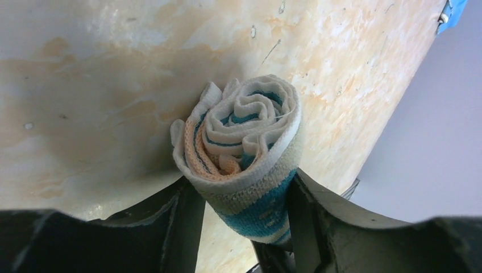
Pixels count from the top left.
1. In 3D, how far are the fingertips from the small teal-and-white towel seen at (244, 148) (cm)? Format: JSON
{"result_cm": 5.0}
